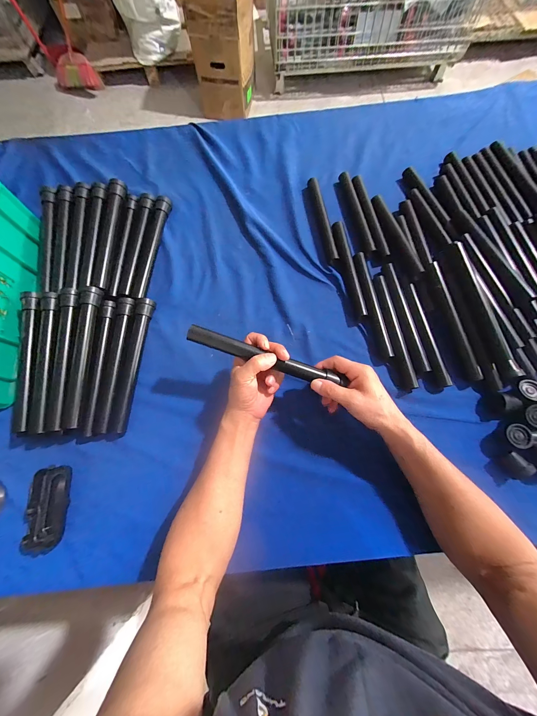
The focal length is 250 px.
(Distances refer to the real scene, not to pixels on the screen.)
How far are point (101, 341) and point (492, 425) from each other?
685 mm

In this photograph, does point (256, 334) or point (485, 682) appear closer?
point (256, 334)

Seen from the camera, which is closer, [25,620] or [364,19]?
[25,620]

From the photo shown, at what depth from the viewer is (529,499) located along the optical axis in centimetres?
38.7

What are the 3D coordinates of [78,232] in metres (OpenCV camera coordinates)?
(-0.381, -0.253, 0.508)

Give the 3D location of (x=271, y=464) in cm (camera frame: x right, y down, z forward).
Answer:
(0.4, 17.0, 40.5)

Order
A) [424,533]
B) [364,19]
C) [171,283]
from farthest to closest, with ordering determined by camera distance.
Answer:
[364,19], [171,283], [424,533]

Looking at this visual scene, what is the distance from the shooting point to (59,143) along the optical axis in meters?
0.64

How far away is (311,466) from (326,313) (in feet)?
0.89

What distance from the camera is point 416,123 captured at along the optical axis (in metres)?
0.62

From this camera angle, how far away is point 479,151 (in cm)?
55.3

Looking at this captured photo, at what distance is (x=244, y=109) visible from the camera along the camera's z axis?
149.3cm

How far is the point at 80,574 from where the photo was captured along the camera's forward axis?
1.202 ft

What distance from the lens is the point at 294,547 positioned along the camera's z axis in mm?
379

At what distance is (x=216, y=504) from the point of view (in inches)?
13.55

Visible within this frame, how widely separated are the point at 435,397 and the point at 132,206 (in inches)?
28.13

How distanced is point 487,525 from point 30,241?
895mm

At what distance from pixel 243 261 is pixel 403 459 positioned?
460 millimetres

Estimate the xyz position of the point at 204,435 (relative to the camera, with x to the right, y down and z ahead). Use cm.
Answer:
(-10.9, 13.3, 43.3)

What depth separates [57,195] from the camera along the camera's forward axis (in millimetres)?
518

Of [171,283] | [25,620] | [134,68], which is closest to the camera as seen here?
[171,283]

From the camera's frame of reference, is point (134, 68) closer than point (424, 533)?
No

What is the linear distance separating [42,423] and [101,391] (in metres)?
0.09
